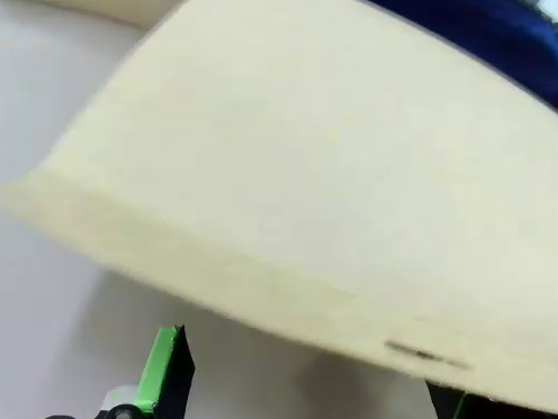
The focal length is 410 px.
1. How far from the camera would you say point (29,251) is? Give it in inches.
Roughly 7.7 inches.
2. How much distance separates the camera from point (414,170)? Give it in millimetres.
Roughly 131 millimetres.
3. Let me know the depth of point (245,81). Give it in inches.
Roughly 5.4 inches.
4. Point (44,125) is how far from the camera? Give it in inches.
Roughly 9.2 inches.
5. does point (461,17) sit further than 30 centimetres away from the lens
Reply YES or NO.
NO.
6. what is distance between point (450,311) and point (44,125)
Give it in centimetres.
Roughly 25.4 centimetres.
